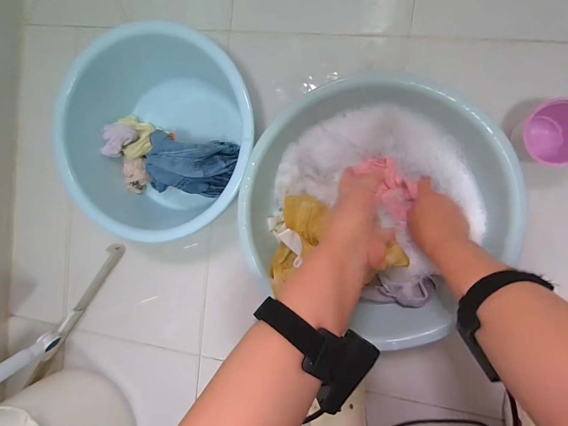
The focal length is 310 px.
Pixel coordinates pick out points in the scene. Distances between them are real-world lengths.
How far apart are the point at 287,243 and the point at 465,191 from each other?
0.834 ft

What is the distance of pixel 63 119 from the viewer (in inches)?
18.32

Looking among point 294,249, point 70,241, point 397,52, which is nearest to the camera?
point 294,249

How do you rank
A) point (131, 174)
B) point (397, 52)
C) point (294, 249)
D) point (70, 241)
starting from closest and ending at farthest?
point (294, 249), point (397, 52), point (131, 174), point (70, 241)

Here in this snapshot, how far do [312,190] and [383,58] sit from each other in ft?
0.86

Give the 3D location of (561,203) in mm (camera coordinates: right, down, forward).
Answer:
(436, -14, 484)

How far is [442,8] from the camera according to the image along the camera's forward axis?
511 mm

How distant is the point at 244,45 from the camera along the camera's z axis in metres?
0.51

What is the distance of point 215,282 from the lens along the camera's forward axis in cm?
59.1

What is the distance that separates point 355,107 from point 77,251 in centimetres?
59.7

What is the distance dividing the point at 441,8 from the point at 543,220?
38.3cm

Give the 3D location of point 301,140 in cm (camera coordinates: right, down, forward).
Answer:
(2.5, -10.7, 45.3)

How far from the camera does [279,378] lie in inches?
9.04

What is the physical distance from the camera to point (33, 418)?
1.574 feet

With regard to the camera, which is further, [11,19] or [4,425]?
[11,19]

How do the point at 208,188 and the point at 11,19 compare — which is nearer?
the point at 208,188

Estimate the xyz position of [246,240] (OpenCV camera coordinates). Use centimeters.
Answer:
(-5.3, 3.9, 43.5)

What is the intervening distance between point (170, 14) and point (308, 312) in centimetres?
72.9

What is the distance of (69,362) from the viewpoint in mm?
624

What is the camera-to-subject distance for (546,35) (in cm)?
47.1

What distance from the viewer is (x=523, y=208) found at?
36.9 cm

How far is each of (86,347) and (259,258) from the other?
0.46 metres

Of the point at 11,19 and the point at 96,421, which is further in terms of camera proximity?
the point at 11,19
